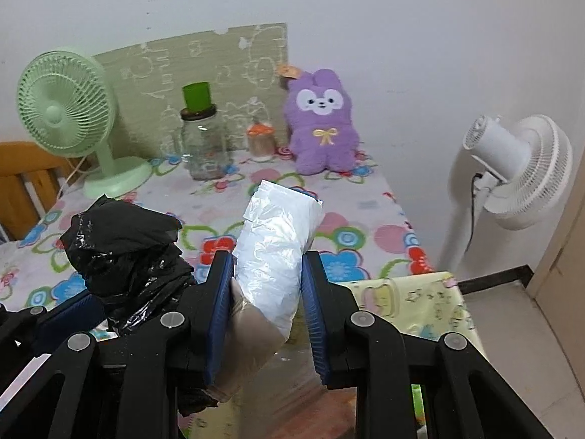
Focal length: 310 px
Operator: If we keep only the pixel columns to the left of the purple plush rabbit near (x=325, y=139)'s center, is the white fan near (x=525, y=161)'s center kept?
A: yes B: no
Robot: B: no
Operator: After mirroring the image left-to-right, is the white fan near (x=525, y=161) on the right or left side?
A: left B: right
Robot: A: left
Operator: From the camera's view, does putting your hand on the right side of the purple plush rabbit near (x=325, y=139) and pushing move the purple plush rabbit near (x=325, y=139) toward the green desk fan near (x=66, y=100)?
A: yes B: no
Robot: A: yes
